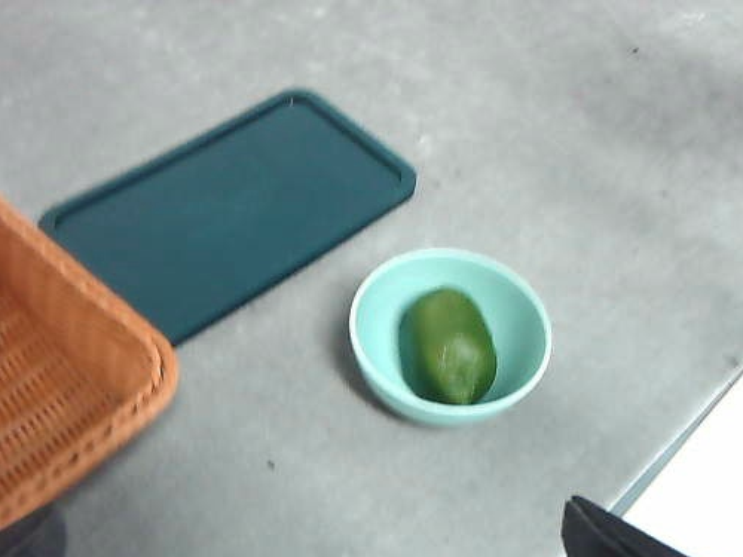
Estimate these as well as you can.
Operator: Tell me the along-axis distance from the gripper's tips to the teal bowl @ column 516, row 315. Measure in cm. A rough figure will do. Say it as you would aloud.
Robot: Thirty-one centimetres
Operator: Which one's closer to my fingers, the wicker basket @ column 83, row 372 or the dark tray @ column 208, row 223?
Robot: The wicker basket
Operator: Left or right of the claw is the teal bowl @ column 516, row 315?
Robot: Right
